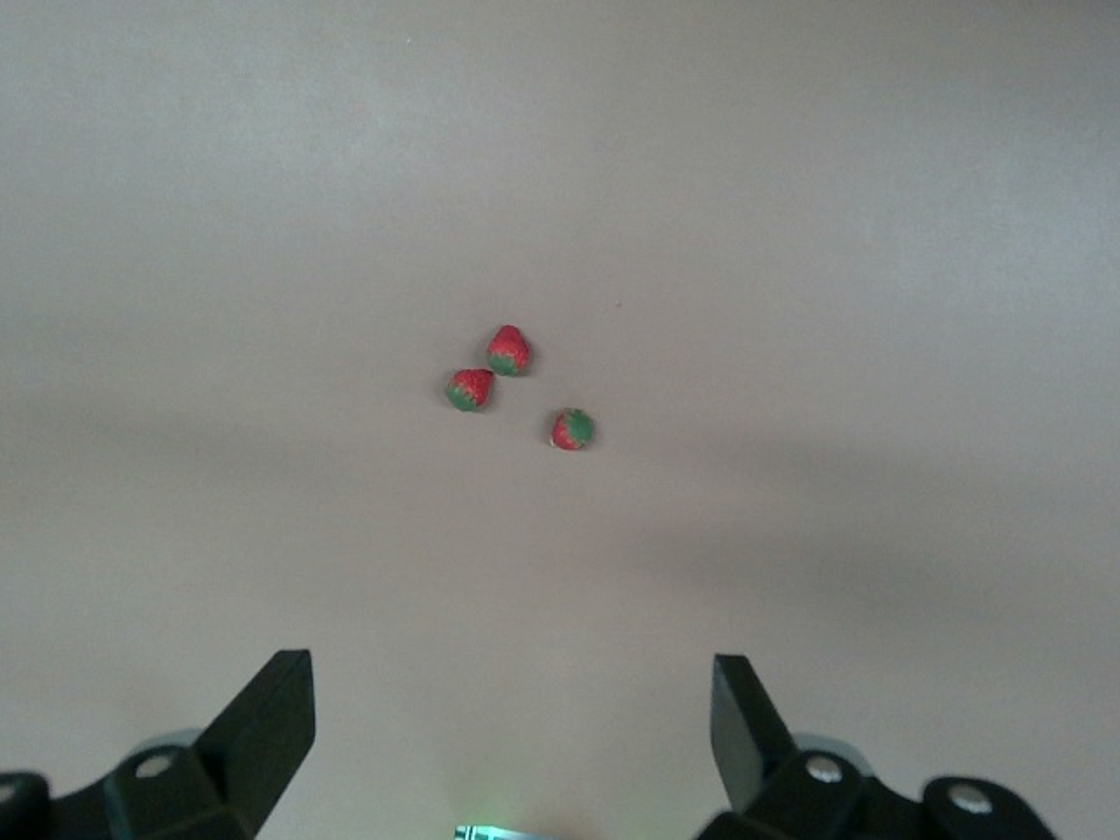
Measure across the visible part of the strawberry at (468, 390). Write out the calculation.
Actual span ≈ 3.4 cm
Endpoints: (445, 390), (489, 390)
Span in the image = 489 - 445 = 44 px
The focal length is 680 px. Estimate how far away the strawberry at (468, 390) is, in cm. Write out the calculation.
Distance = focal length * actual span / span in the image = 680 * 3.4 / 44 = 52.5 cm
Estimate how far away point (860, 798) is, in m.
0.10
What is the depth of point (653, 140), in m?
0.49
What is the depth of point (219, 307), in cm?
53.5
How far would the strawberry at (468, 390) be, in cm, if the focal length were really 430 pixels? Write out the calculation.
Distance = focal length * actual span / span in the image = 430 * 3.4 / 44 = 33.2 cm
